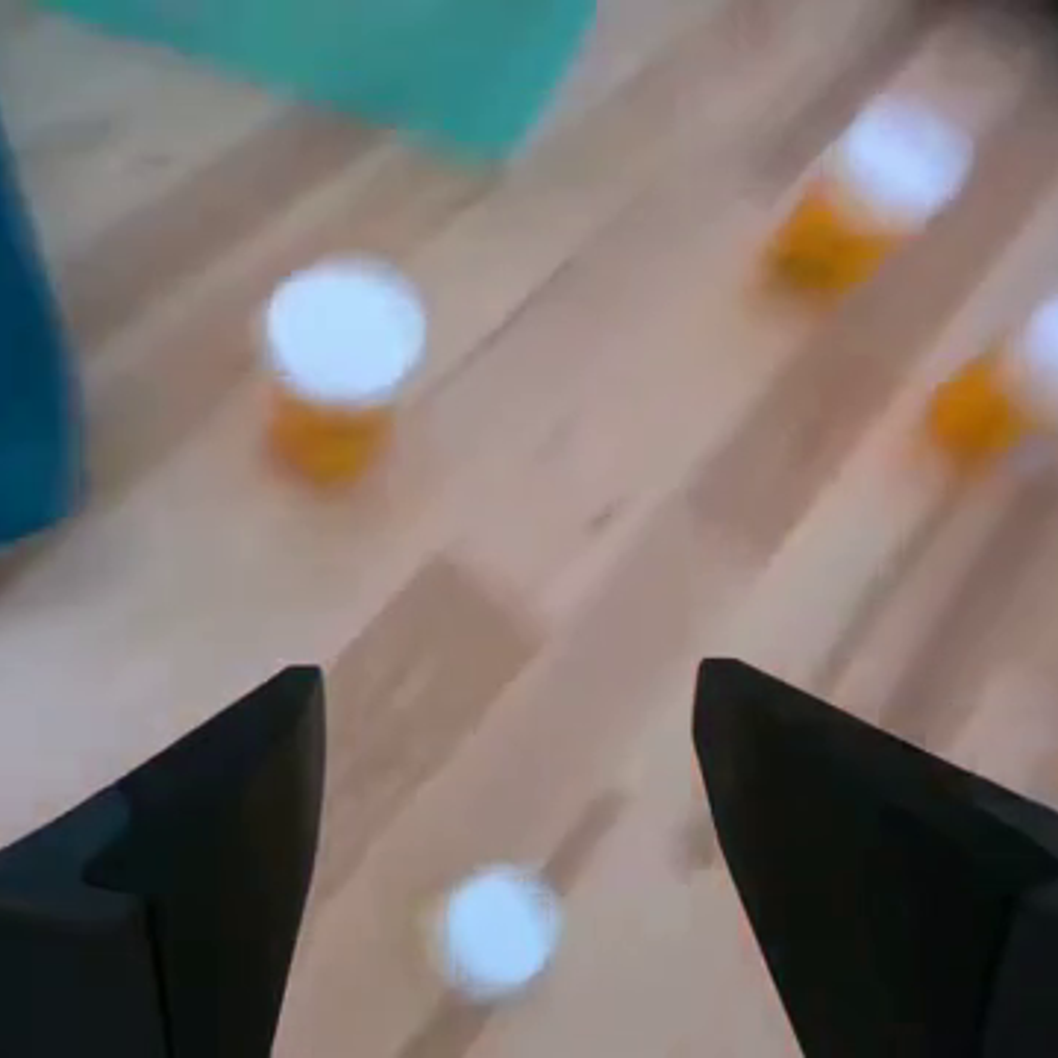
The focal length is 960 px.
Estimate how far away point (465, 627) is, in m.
0.318
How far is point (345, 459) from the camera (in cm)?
30.8
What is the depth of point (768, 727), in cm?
8.6
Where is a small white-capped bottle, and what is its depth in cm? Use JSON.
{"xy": [495, 930], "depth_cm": 22.5}
